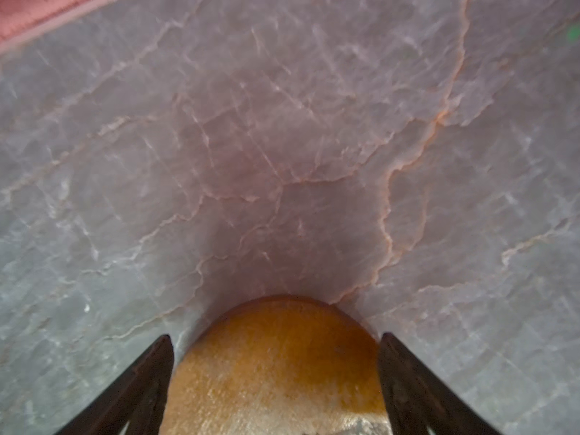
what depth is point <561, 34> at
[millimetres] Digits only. 128
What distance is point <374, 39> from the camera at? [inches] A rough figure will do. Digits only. 5
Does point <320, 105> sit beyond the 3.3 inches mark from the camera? yes
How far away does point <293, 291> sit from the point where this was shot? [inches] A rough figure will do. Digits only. 5
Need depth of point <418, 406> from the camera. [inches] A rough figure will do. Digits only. 3
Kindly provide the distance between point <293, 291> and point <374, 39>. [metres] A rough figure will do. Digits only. 0.13
